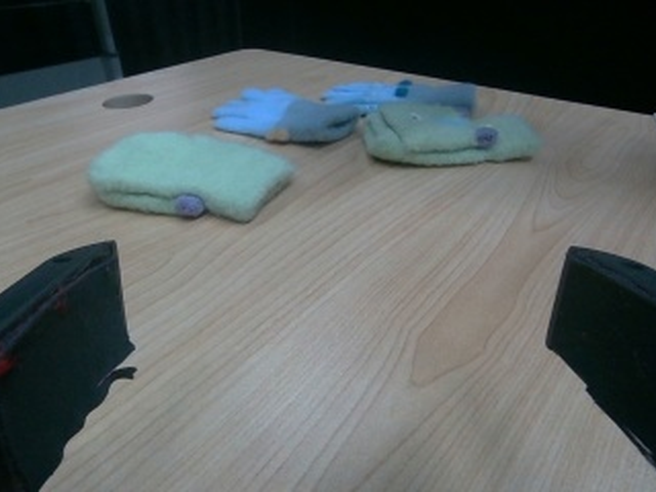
Q: Along the viewing direction, how far away is the spot at (519, 406)? Use inches. Digits only.
A: 6.0
Q: Which object lies further away from the lens, the spot at (646, 228) or the spot at (490, 42)?
A: spot at (490, 42)
Q: Give me the direct distance from the spot at (290, 74) to the spot at (398, 429). Use inches. Digits only.
A: 17.7
Q: For this image, determine the depth of the spot at (398, 429). Use inches. Digits only.
A: 5.7
